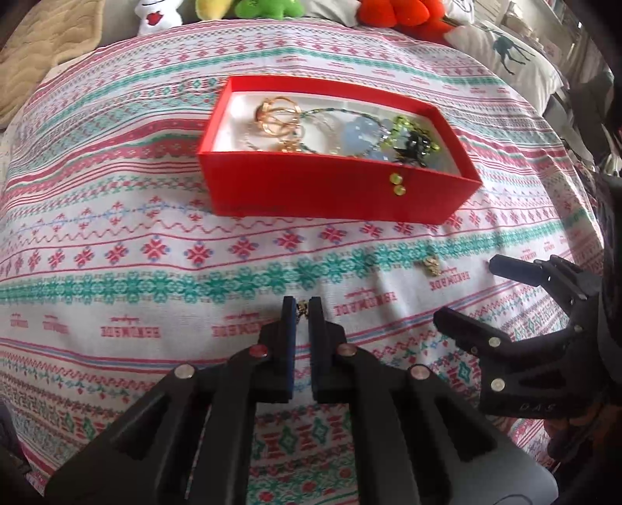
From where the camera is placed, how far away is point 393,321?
0.133 metres

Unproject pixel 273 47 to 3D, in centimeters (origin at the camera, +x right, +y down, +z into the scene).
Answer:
(-3.8, -28.1, 25.2)

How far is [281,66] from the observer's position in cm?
24.4

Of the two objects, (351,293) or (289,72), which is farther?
(289,72)

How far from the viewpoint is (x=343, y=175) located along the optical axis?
0.405 feet

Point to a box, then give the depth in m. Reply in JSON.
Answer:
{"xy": [334, 194], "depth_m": 0.138}

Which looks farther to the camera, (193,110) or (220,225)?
(193,110)

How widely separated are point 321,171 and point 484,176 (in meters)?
0.218

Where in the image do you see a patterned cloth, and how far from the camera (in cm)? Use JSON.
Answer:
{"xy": [116, 241], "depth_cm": 11.9}

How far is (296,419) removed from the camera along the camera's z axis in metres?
0.101

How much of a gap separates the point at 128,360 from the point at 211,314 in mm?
59

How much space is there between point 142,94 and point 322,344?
28.9cm

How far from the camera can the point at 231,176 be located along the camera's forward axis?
12.2 cm

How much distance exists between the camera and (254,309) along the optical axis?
0.128 metres

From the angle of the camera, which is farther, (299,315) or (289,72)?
(289,72)

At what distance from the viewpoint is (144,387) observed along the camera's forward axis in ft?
0.302

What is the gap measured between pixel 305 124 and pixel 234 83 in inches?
2.62

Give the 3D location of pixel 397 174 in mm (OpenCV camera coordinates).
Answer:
(53, -39, 120)

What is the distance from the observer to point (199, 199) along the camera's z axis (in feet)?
0.502
